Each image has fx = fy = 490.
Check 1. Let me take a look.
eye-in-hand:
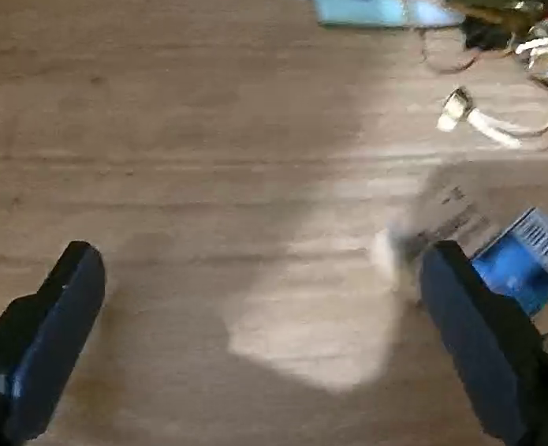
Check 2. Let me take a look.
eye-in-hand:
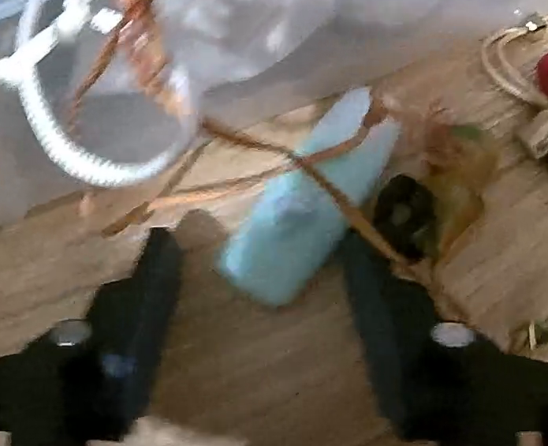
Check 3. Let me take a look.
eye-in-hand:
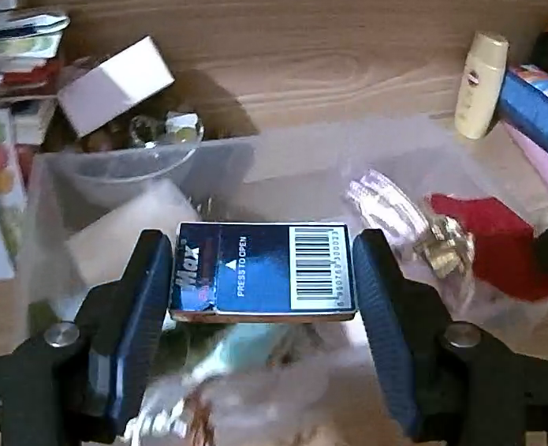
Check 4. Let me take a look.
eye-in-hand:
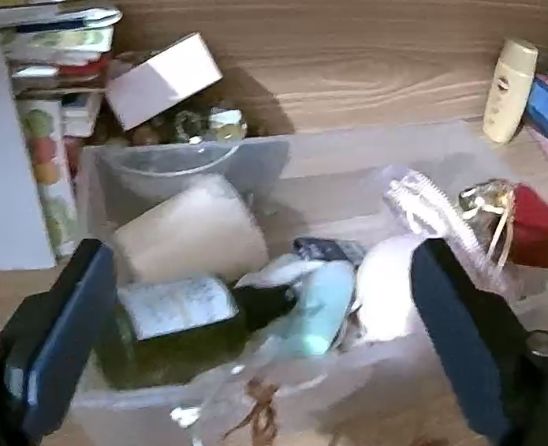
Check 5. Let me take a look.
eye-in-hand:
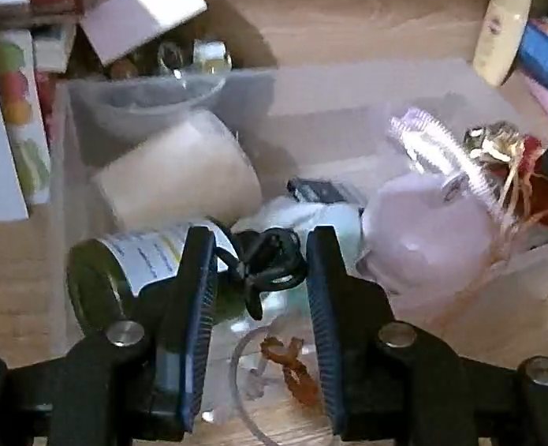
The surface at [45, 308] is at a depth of 0.229m.
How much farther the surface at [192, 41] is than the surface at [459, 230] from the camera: 0.110m.
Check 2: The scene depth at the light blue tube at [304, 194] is 0.127m.
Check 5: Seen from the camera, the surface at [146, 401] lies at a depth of 0.074m.
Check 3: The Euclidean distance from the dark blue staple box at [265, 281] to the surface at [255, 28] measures 0.286m.
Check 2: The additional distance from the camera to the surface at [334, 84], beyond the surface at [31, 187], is 0.031m.
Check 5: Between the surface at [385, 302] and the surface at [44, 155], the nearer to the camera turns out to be the surface at [385, 302].
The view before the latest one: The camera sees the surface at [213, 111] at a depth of 0.335m.
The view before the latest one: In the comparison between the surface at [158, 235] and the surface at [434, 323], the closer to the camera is the surface at [434, 323].
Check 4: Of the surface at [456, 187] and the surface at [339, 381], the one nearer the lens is the surface at [339, 381].
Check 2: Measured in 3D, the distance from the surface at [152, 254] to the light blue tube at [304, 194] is 0.043m.
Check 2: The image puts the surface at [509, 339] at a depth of 0.123m.
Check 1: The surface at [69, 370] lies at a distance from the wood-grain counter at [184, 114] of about 0.107m.
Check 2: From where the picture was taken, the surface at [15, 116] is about 0.095m away.
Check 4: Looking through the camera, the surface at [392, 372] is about 0.202m away.
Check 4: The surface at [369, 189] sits 0.338m from the camera.
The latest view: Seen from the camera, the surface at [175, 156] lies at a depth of 0.221m.
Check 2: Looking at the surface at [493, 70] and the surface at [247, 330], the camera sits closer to the surface at [247, 330].
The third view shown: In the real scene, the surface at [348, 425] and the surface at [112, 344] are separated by 0.185m, point to point.
